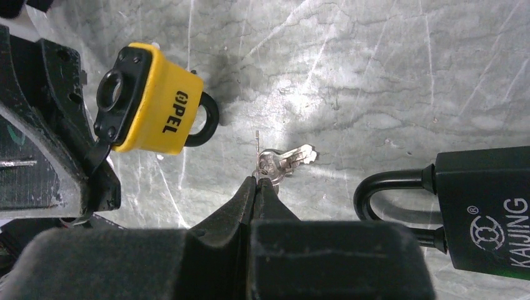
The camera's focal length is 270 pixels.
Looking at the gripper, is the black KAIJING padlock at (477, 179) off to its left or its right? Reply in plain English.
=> Right, judging by the image.
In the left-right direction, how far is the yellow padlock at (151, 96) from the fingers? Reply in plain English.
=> It's 47 mm left.
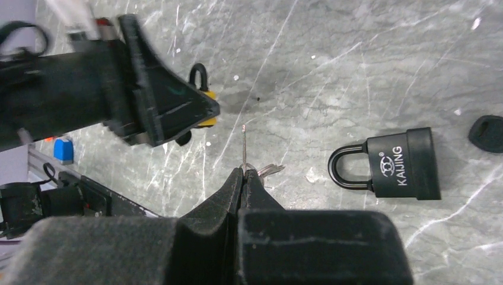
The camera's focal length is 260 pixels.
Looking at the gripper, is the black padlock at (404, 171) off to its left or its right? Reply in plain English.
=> Right, judging by the image.
